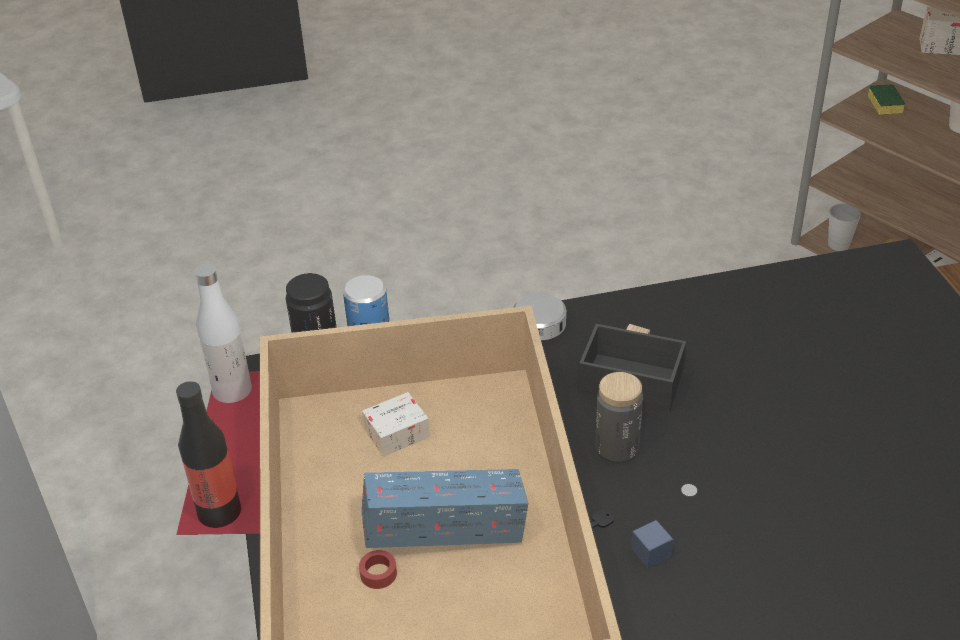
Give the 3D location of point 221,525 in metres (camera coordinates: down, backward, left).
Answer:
(0.279, -1.658, 0.351)

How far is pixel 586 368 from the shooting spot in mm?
1802

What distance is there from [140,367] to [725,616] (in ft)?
5.699

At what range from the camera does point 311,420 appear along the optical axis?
5.929ft

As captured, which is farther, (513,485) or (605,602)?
(513,485)

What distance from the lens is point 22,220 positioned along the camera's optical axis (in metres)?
3.316

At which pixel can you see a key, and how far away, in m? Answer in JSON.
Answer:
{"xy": [602, 519], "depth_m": 1.645}

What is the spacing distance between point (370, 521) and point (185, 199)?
202.7 cm

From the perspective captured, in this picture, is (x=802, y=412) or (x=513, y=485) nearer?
(x=513, y=485)

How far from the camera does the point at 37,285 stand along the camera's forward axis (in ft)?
10.156

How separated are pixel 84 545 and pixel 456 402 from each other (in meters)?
1.031

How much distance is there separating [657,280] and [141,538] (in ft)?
4.492

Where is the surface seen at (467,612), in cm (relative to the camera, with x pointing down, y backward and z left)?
(36.8, -153.8, 1.6)

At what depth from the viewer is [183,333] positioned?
2935mm

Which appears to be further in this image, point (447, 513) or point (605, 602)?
point (447, 513)

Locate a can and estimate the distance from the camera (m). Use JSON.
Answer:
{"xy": [546, 314], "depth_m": 1.926}

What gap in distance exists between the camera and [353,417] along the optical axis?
5.935 feet

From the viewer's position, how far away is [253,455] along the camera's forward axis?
176.1 cm

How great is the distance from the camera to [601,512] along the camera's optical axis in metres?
1.655
